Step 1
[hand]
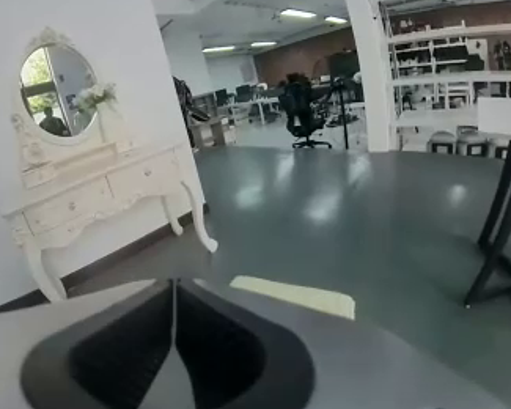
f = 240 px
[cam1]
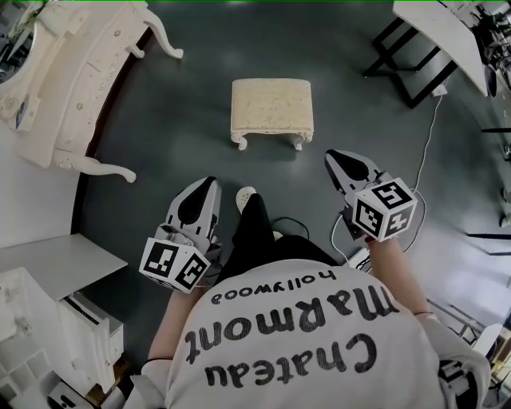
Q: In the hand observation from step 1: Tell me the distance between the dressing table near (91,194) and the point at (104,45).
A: Approx. 0.94 metres
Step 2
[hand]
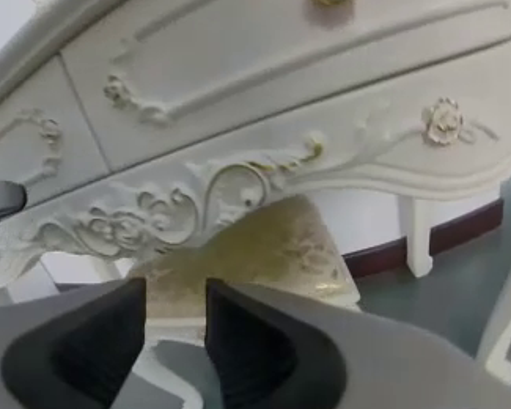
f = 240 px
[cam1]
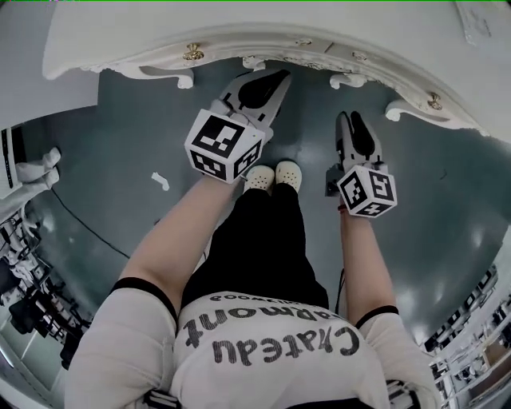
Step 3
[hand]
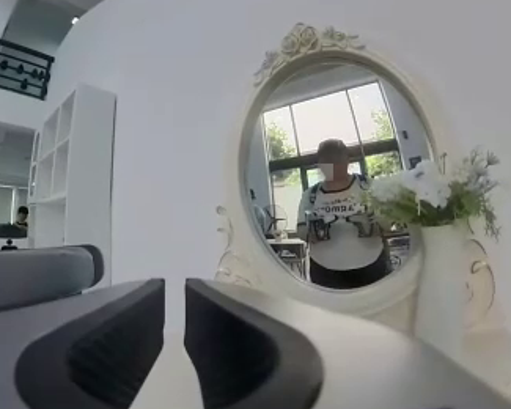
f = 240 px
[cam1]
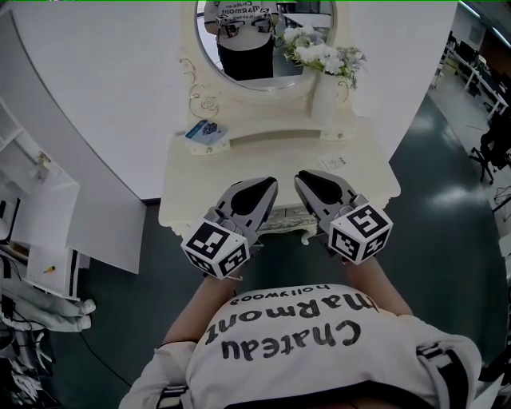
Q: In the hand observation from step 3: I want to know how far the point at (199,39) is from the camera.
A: Approx. 0.68 metres
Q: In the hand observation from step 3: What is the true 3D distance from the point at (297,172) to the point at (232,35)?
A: Approx. 0.47 metres
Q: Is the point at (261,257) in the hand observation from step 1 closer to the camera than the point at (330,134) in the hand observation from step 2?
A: Nope
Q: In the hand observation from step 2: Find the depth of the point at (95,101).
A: Approx. 0.14 metres
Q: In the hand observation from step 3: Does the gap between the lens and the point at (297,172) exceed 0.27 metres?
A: Yep
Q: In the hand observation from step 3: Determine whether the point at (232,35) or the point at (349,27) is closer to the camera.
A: The point at (349,27)
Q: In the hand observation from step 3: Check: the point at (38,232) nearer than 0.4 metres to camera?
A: Nope
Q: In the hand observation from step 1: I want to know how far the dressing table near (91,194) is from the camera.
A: Approx. 0.87 metres
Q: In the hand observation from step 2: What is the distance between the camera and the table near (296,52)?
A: Approx. 0.14 metres
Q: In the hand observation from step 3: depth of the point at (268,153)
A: Approx. 0.63 metres
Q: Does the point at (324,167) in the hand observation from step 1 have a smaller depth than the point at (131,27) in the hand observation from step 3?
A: Nope
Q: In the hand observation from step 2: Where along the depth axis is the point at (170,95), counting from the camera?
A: Approx. 0.15 metres
